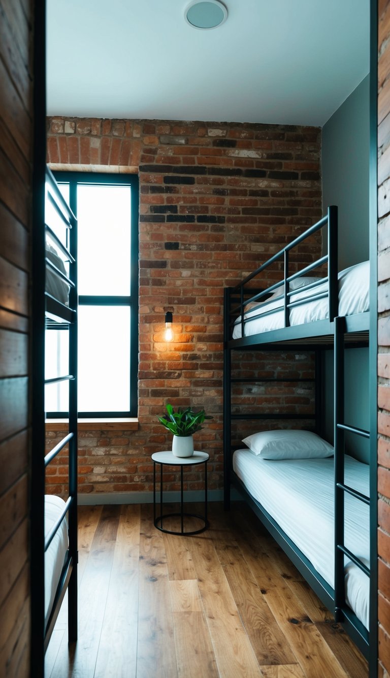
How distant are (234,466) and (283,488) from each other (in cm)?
123

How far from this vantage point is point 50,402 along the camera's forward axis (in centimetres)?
375

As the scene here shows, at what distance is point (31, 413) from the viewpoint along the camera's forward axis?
1.25 metres

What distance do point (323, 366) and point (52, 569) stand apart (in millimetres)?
2847

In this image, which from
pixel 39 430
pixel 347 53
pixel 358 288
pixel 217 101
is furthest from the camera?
pixel 217 101

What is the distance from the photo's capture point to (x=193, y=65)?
3.02m

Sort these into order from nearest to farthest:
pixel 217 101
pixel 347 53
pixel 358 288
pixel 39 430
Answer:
pixel 39 430 < pixel 358 288 < pixel 347 53 < pixel 217 101

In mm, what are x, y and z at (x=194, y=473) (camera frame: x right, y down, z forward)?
(-6, 1054, 3781)

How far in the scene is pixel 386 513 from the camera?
50.9 inches

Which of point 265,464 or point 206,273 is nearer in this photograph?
point 265,464

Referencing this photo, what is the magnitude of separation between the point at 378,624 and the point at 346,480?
1.18 metres

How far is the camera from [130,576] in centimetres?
252

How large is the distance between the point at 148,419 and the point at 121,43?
2519 millimetres

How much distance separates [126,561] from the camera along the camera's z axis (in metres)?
2.69

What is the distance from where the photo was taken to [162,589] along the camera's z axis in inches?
93.6

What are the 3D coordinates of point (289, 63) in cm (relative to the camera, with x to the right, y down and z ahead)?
(59, -172, 302)

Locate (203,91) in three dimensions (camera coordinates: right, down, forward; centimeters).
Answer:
(6, -171, 334)

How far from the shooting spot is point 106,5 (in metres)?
2.50

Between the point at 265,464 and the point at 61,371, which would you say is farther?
the point at 61,371

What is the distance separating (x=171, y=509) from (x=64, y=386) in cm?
126

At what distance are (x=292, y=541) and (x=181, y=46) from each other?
9.02 feet

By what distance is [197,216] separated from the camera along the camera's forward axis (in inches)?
150
